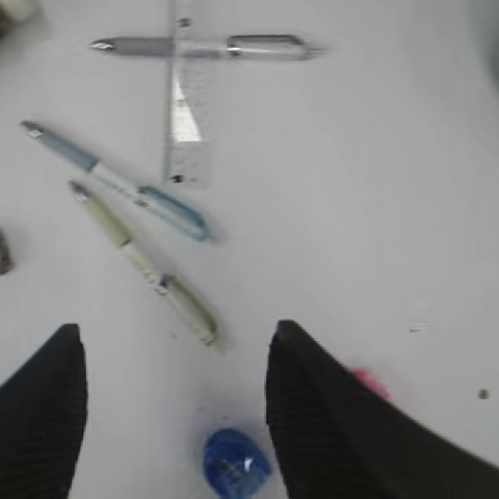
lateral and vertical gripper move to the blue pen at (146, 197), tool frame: Left: 1.4 cm / down: 4.4 cm
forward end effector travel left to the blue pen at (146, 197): 20.9 cm
